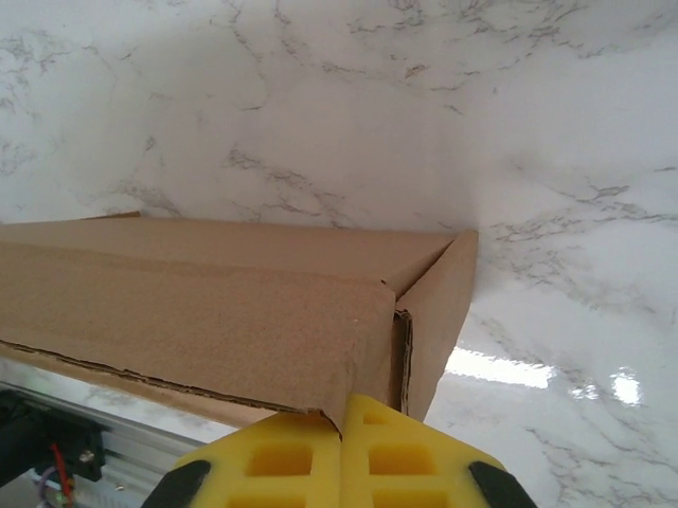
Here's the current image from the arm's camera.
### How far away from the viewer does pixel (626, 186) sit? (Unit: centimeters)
22.3 cm

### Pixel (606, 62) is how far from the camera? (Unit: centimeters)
21.5 cm

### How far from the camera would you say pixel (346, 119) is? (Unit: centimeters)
27.6 cm

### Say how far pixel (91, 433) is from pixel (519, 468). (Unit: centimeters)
43.0 cm

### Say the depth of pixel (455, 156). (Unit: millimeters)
254 mm

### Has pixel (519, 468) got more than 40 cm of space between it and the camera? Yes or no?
No

